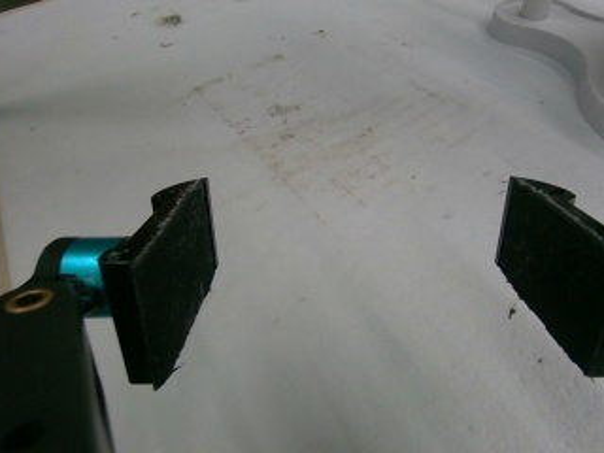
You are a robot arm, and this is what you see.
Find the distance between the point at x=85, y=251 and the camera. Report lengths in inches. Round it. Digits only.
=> 3
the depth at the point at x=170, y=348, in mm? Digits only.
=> 86
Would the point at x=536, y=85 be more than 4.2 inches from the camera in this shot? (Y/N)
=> Y
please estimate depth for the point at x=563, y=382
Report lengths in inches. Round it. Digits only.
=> 5
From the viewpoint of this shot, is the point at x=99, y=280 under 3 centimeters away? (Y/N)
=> N
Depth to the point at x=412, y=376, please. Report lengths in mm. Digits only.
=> 149
